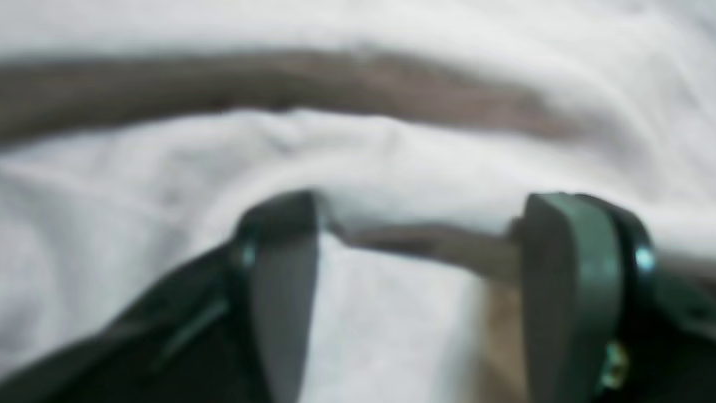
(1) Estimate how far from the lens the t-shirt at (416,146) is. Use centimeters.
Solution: 12.4cm
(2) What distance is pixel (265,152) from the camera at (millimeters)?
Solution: 125mm
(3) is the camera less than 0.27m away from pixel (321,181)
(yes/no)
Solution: yes
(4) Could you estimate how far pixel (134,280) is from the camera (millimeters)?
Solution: 111mm
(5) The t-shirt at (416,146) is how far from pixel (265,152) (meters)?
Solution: 0.033m
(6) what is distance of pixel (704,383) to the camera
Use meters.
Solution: 0.066m
